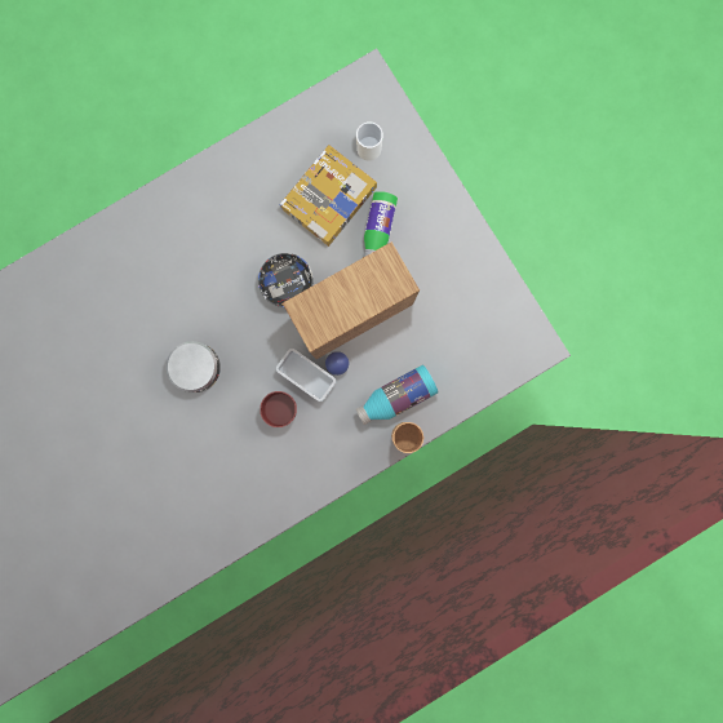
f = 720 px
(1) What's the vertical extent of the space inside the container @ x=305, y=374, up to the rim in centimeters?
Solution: 2.7
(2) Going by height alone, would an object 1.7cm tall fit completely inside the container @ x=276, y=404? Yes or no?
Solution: yes
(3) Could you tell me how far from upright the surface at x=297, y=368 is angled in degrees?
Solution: 90
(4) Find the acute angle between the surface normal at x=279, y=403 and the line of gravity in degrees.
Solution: 1
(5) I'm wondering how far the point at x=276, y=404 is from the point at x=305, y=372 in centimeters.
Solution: 7.2
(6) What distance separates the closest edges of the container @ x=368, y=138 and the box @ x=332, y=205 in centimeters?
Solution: 2.4
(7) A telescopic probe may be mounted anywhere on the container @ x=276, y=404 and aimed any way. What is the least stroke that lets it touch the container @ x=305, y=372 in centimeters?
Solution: 1.9
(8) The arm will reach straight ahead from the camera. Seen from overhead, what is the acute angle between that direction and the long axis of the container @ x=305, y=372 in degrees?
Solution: 54
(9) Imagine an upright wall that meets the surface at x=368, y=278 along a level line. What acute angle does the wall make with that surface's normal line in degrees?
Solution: 0
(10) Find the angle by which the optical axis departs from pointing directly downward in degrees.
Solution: 4
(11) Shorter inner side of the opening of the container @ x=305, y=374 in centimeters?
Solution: 3.9
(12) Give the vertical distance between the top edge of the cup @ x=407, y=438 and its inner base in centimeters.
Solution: 6.5
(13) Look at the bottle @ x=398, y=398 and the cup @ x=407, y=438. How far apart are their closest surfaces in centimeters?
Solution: 1.4
